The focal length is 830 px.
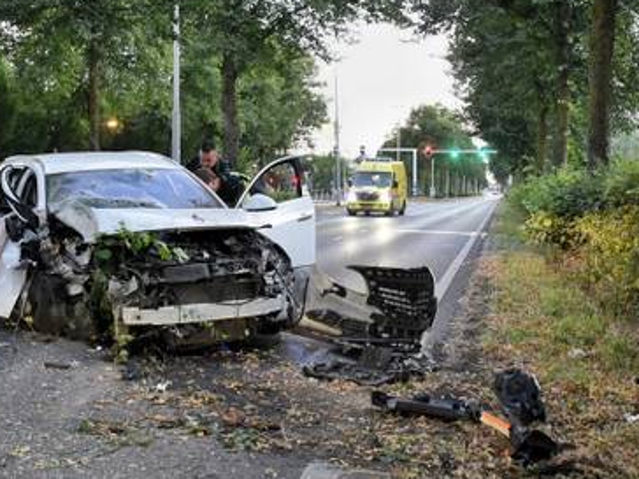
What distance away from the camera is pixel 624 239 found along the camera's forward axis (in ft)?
28.1

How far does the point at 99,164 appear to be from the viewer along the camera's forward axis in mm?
8431

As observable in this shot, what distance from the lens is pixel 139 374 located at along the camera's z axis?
631 cm

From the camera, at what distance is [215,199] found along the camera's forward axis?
8307 millimetres

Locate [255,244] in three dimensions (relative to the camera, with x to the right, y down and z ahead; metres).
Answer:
(-0.55, 0.04, 7.36)

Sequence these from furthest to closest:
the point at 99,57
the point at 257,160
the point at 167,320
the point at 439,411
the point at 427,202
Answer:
the point at 427,202, the point at 257,160, the point at 99,57, the point at 167,320, the point at 439,411

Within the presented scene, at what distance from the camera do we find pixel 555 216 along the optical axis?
1266 cm

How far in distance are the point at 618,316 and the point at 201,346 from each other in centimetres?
425

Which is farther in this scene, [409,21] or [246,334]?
[409,21]

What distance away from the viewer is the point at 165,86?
37240mm

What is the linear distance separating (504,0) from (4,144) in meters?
31.0

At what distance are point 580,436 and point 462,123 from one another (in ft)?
127

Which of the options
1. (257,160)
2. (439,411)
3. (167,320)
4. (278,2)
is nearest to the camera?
(439,411)

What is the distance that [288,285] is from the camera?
7258mm

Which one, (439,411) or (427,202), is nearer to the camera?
(439,411)

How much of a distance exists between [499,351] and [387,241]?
13.2 metres

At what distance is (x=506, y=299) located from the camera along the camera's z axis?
1000 cm

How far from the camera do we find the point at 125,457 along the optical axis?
4.61 metres

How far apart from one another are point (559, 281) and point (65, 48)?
14150mm

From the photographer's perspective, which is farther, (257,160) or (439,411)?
(257,160)

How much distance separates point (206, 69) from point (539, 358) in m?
32.9

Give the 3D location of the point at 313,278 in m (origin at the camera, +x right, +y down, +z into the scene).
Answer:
(-0.04, 0.35, 7.52)

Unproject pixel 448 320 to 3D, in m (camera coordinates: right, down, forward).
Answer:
(1.43, 0.89, 9.13)
